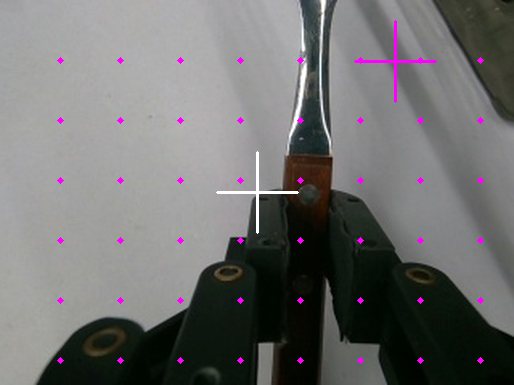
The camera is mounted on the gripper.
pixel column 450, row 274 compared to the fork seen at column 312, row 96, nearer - The fork seen at column 312, row 96
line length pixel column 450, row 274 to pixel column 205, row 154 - 10.9 cm
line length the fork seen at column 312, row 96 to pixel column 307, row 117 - 0.5 cm
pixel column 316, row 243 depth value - 8.9 cm
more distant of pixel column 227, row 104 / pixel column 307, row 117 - Pixel column 227, row 104
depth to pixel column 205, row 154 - 14.7 cm
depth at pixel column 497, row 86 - 13.3 cm
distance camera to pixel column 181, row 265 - 14.2 cm
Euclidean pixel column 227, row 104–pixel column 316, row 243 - 8.3 cm
